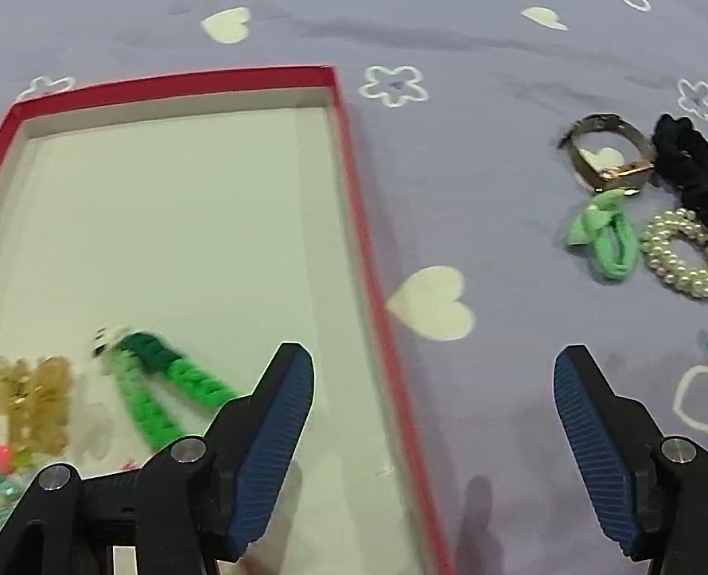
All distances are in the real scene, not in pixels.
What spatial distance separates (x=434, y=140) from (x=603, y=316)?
13.6 cm

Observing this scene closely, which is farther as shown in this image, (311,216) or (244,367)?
(311,216)

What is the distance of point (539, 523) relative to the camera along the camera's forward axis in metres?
0.163

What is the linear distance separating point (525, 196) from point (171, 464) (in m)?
0.227

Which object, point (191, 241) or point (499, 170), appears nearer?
point (191, 241)

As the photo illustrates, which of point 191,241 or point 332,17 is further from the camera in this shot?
point 332,17

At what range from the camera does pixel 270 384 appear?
0.341ft

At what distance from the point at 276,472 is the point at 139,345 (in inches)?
4.73

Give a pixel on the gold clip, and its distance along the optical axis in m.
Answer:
[27,401], 0.162 m

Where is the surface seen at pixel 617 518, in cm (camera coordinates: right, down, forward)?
(4.3, 4.2, 6.9)

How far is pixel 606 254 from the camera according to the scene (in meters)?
0.220

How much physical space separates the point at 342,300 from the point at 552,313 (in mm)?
96

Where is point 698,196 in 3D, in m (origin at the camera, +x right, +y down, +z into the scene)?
(0.197, -0.049, 0.229)

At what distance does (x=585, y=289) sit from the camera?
222mm

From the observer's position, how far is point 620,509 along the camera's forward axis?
0.069 metres

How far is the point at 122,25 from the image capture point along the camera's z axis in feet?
1.016

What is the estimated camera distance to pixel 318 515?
168 millimetres

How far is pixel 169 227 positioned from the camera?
0.766ft
